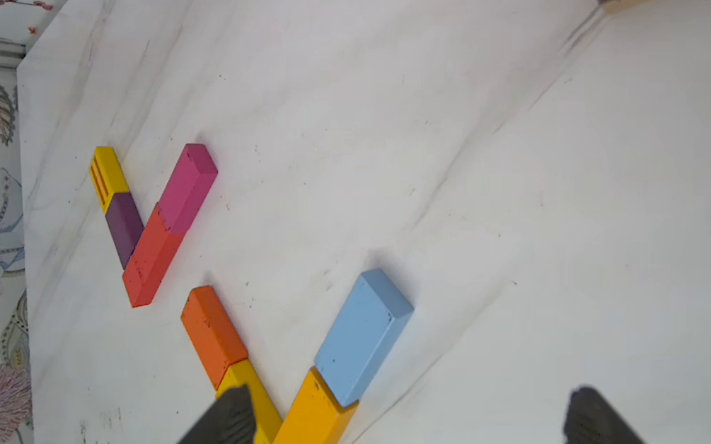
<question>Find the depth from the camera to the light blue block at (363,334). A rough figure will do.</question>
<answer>24 centimetres</answer>
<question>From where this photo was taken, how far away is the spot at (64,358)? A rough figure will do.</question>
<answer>59 centimetres</answer>
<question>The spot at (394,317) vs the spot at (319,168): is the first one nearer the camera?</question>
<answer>Yes</answer>
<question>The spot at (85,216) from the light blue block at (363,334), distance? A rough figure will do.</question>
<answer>41 centimetres</answer>
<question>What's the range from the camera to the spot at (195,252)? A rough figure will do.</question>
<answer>38 centimetres</answer>
